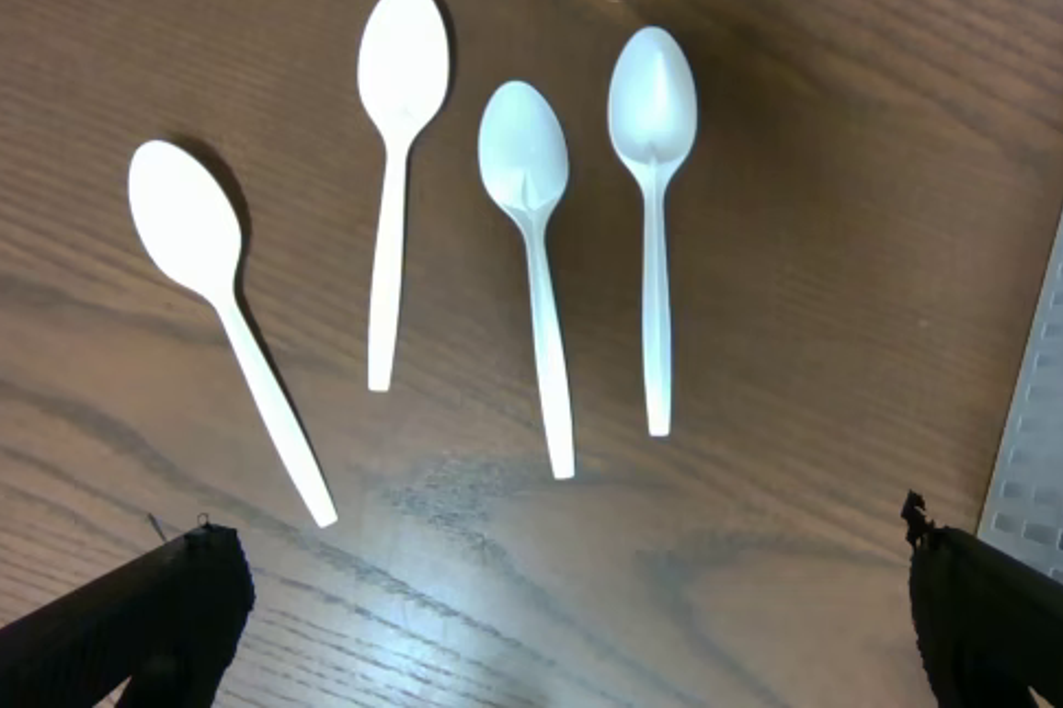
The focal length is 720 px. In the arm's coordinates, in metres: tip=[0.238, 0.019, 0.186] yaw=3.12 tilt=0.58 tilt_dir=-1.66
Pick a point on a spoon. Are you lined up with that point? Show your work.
Spoon: pixel (649, 84)
Going straight down, the gripper lands at: (544, 457)
Gap right in the picture ≈ 0.040 m
Gap up in the picture ≈ 0.152 m
Picture right, in the arm's axes = (cos(yaw), sin(yaw)) = (cos(3.12), sin(3.12)) = (-1.000, 0.022)
Picture up, in the arm's axes = (-sin(yaw), cos(yaw)) = (-0.022, -1.000)
Move = gap right × picture right + gap up × picture up = 0.040 × (-1.000, 0.022) + 0.152 × (-0.022, -1.000) = (-0.043, -0.151) m
Goal = tip + move = (0.238, 0.019) + (-0.043, -0.151) = (0.195, -0.132) m
Length of the move = √((-0.043)² + (-0.151)²) = 0.157 m
Lined up (within 0.02 m)? 0.157 ≥ 0.02, so no
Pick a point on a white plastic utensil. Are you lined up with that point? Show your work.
White plastic utensil: pixel (402, 69)
Going straight down, the gripper lands at: (544, 457)
Gap right in the picture ≈ -0.062 m
Gap up in the picture ≈ 0.160 m
Picture right, in the arm's axes = (cos(yaw), sin(yaw)) = (cos(3.12), sin(3.12)) = (-1.000, 0.022)
Picture up, in the arm's axes = (-sin(yaw), cos(yaw)) = (-0.022, -1.000)
Move = gap right × picture right + gap up × picture up = -0.062 × (-1.000, 0.022) + 0.160 × (-0.022, -1.000) = (0.058, -0.161) m
Goal = tip + move = (0.238, 0.019) + (0.058, -0.161) = (0.296, -0.142) m
Length of the move = √(0.058² + (-0.161)²) = 0.171 m
Lined up (within 0.02 m)? 0.171 ≥ 0.02, so no
